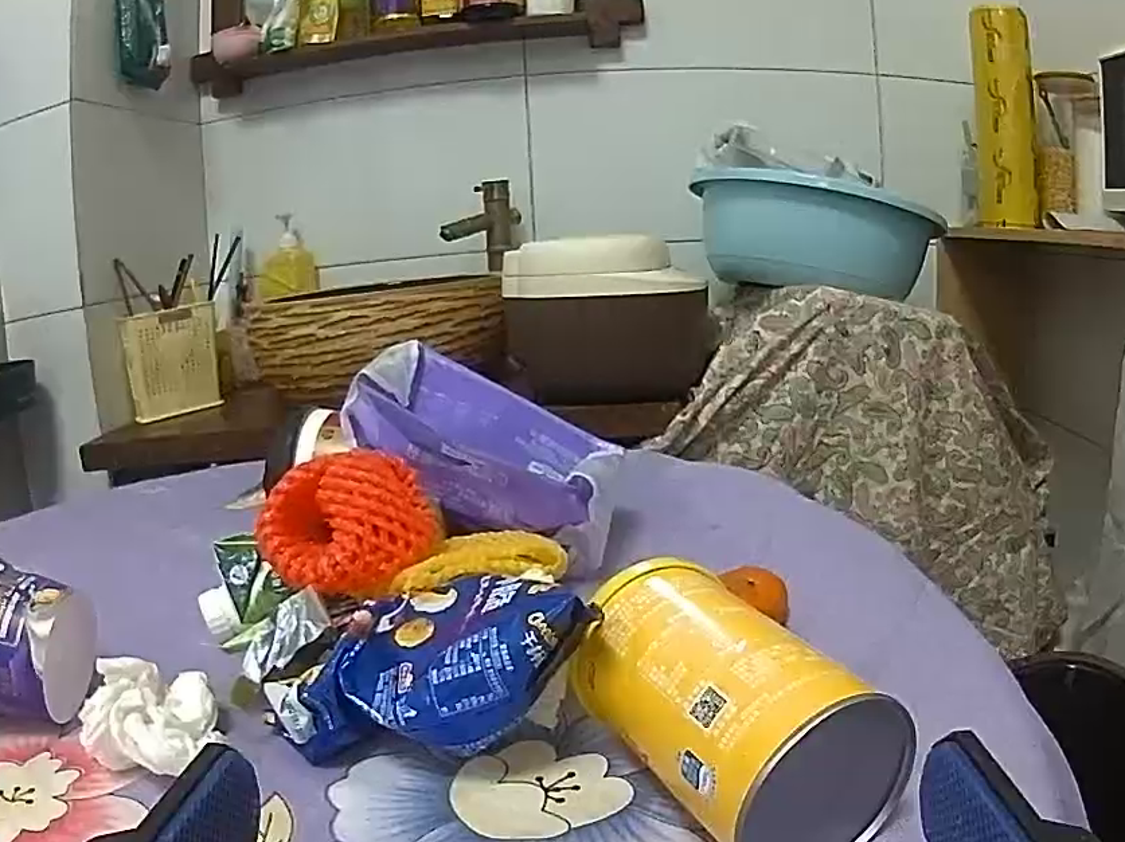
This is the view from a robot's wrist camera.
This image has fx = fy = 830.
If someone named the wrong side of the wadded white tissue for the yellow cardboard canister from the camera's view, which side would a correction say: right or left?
right

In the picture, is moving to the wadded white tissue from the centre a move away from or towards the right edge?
away from

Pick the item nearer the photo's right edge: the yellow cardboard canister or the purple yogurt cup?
the yellow cardboard canister

